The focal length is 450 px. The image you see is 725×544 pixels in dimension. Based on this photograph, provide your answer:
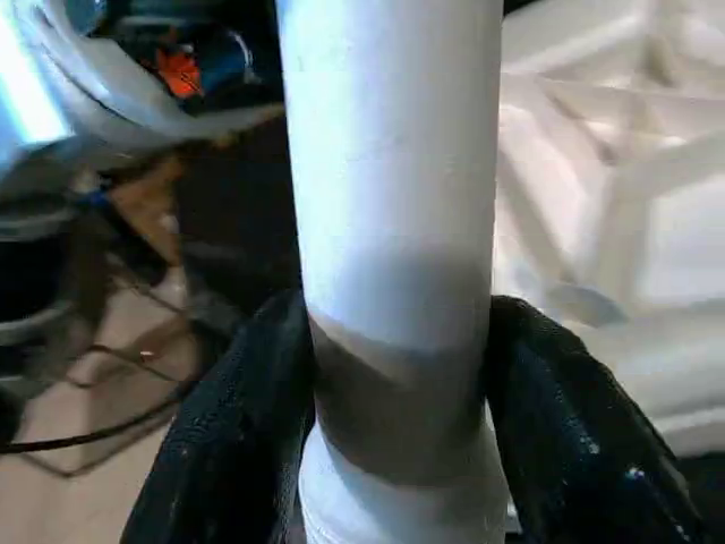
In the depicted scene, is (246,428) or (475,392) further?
(475,392)

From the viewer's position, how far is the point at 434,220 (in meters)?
0.078

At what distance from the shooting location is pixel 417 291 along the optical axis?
0.267ft

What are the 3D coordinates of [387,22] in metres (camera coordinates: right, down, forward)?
(0.004, -0.039, 0.069)

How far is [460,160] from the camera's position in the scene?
3.03 inches

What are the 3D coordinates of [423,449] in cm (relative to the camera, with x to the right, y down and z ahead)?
(1.2, 3.6, 9.3)

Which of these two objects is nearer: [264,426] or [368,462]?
[264,426]

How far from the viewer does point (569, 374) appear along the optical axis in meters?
0.074

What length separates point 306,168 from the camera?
83 mm

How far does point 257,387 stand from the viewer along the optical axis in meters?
0.073

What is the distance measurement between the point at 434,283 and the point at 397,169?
22 millimetres

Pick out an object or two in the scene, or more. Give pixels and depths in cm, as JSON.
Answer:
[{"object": "leg", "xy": [390, 171], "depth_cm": 7.5}]

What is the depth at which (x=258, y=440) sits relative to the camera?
68mm

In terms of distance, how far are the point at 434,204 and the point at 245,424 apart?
0.154 ft

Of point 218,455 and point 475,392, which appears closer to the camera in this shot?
point 218,455

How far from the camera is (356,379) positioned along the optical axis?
0.294 ft

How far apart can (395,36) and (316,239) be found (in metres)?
0.037

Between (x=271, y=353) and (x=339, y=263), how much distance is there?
20mm
